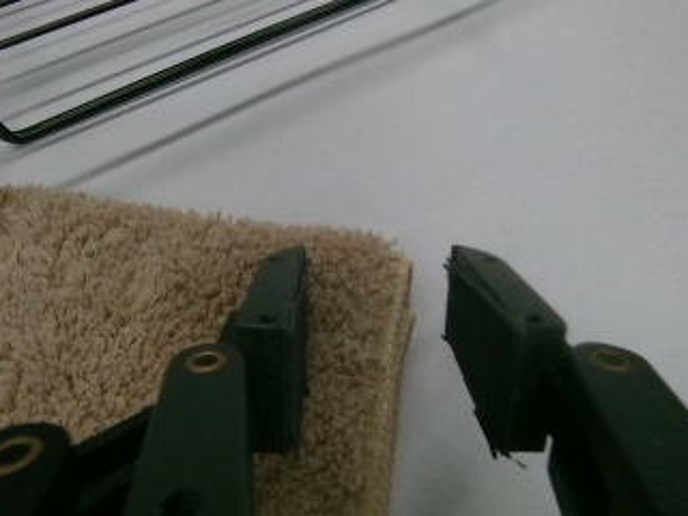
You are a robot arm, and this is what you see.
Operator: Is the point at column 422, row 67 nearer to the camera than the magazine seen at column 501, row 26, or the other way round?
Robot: not visible
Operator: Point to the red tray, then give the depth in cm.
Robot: no red tray visible
